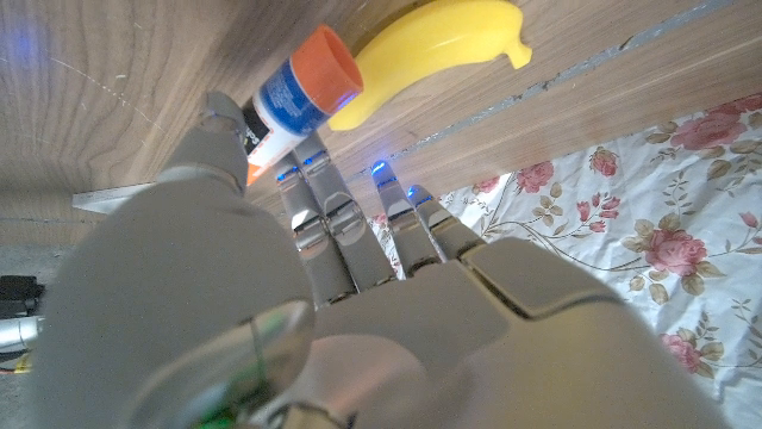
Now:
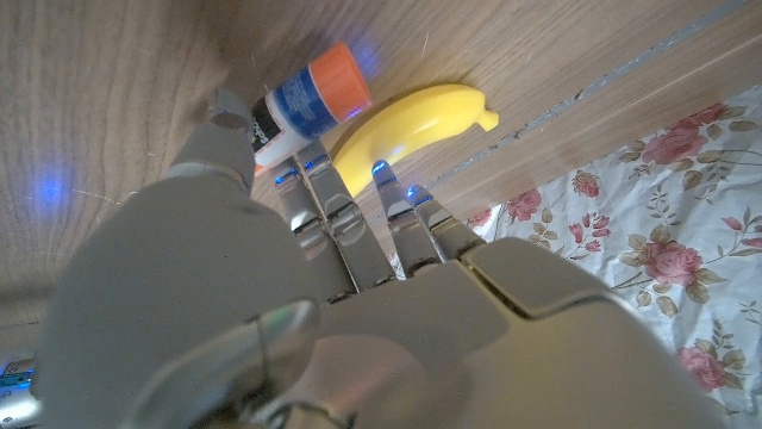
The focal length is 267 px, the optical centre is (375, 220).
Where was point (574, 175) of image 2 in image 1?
[593, 151]
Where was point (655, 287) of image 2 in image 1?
[651, 274]
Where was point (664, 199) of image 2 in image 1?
[683, 187]
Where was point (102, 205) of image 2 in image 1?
[87, 86]
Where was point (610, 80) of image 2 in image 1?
[665, 30]
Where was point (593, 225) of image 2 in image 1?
[602, 206]
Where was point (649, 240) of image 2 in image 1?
[657, 226]
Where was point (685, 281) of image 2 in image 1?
[683, 272]
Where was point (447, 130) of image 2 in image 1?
[473, 52]
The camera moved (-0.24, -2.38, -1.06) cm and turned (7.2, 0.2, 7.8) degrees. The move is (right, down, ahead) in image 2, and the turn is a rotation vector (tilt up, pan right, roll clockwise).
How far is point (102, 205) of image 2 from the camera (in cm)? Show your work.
Same point in image 1: (87, 86)
Lens distortion: small, but non-square pixels can throw off triangulation
Estimated depth ≈ 20.8 cm
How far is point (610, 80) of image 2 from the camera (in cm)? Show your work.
Same point in image 1: (665, 30)
Lens distortion: small, but non-square pixels can throw off triangulation
Estimated depth ≈ 24.3 cm
